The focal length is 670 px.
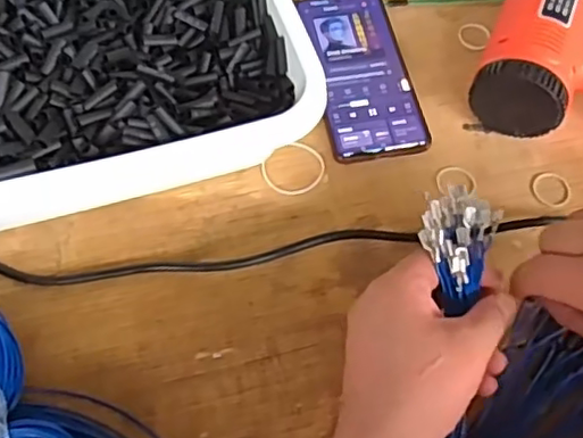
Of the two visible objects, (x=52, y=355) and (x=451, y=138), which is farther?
(x=451, y=138)

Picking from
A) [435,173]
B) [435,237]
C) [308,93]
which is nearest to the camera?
[435,237]

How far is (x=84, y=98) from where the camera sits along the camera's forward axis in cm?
42.3

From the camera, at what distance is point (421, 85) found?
0.551 m

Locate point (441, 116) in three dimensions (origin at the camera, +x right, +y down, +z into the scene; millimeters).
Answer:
(121, -83, 536)

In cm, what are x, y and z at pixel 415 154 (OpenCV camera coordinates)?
(9.5, -5.0, 51.3)

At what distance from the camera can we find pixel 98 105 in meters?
0.424

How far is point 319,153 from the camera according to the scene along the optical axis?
0.511m

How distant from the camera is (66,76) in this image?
43.3cm

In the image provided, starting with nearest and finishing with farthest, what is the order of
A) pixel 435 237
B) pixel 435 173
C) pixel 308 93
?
1. pixel 435 237
2. pixel 308 93
3. pixel 435 173

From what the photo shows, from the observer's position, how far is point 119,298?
450 millimetres

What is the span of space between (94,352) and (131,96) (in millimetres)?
164

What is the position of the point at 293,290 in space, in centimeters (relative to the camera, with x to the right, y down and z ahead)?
(0.2, 4.8, 46.1)

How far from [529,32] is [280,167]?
0.686ft

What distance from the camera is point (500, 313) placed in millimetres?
393

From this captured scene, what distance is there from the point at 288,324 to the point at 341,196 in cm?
10.5

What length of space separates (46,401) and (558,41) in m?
0.424

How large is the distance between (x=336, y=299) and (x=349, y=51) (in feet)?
0.698

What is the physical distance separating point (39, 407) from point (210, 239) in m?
0.150

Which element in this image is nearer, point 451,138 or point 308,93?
point 308,93

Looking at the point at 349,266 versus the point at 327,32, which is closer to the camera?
the point at 349,266

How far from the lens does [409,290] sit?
38.0cm

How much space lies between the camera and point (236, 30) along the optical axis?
1.586ft
